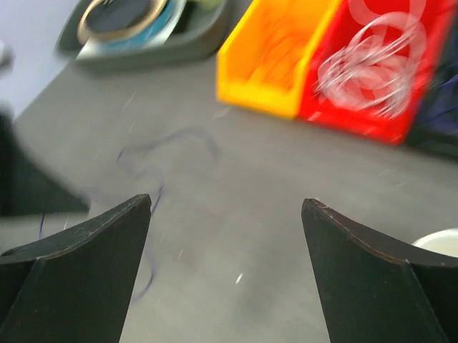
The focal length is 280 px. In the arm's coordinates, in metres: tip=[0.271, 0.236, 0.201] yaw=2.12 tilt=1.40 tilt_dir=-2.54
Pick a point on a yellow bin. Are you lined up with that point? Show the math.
Yellow bin: pixel (266, 53)
Spot straight below the gripper: (277, 269)
Offset right in the picture ≈ 0.013 m, ignoring height (the point only appears left of the landing spot because of the viewpoint)
Offset up in the picture ≈ 0.326 m
Picture right, in the arm's axes = (cos(yaw), sin(yaw)) = (cos(2.12), sin(2.12)) = (-0.522, 0.853)
Picture up, in the arm's axes = (-sin(yaw), cos(yaw)) = (-0.853, -0.522)
Move = offset right · picture right + offset up · picture up = 0.013 · (-0.522, 0.853) + 0.326 · (-0.853, -0.522) = (-0.285, -0.159) m
Target = tip + move = (0.271, 0.236) + (-0.285, -0.159) = (-0.014, 0.077) m
Distance to move = √((-0.285)² + (-0.159)²) = 0.326 m
Lined up (within 0.02 m)? 0.326 ≥ 0.02, so no
